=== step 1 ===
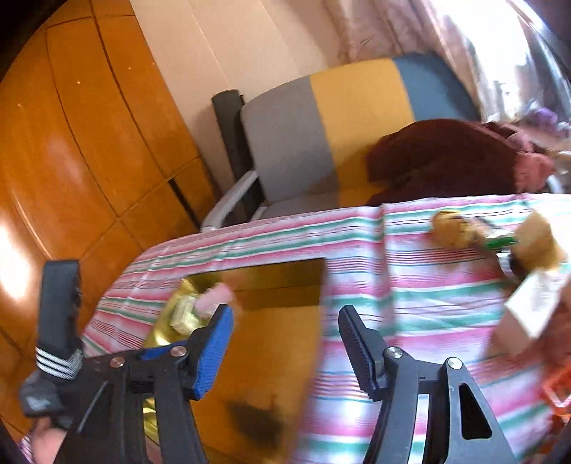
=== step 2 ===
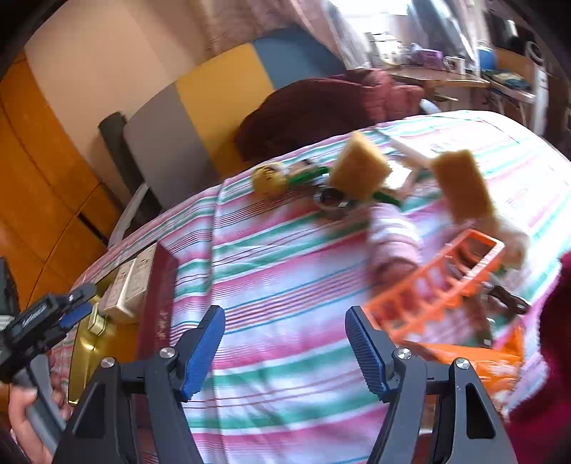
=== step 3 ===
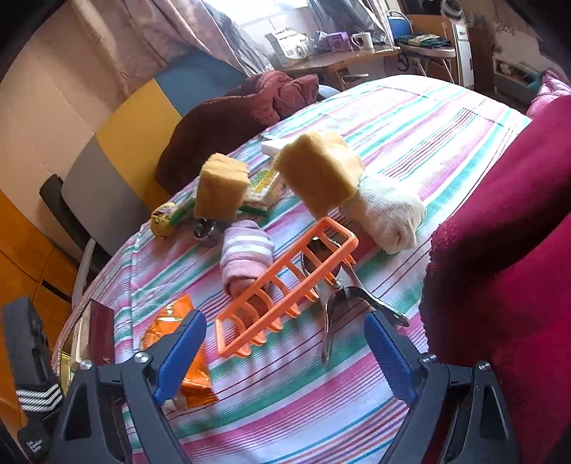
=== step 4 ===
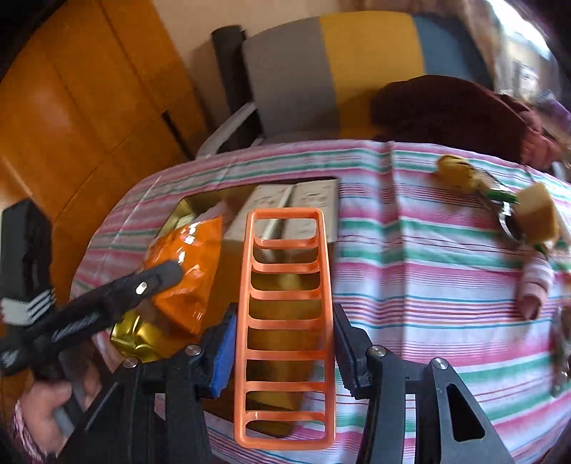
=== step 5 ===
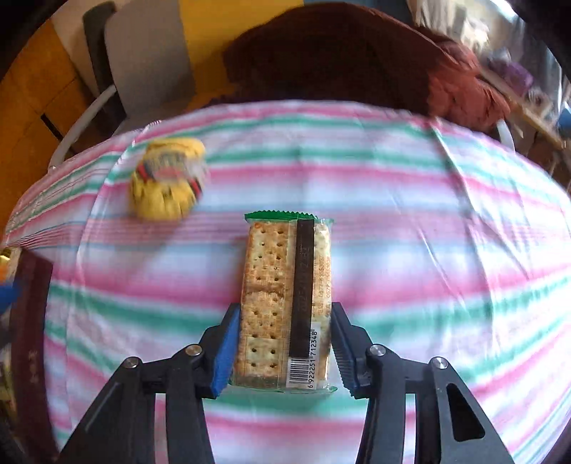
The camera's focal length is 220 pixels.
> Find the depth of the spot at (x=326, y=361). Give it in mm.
Its depth is about 98 mm.
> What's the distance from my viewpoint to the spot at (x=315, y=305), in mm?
About 109 mm.
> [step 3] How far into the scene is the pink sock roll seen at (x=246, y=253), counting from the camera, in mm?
Maybe 198 mm.
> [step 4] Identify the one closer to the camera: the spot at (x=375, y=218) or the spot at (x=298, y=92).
The spot at (x=375, y=218) is closer.
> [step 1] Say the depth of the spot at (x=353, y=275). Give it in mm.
The depth is 299 mm.
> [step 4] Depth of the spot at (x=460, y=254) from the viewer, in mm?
Depth: 201 mm.
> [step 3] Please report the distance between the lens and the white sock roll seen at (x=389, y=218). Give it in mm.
The camera is 157 mm from the white sock roll seen at (x=389, y=218).
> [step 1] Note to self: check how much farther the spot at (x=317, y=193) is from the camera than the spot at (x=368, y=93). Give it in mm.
302 mm more distance.
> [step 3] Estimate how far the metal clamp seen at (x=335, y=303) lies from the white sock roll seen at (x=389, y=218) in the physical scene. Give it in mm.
I'd say 81 mm.
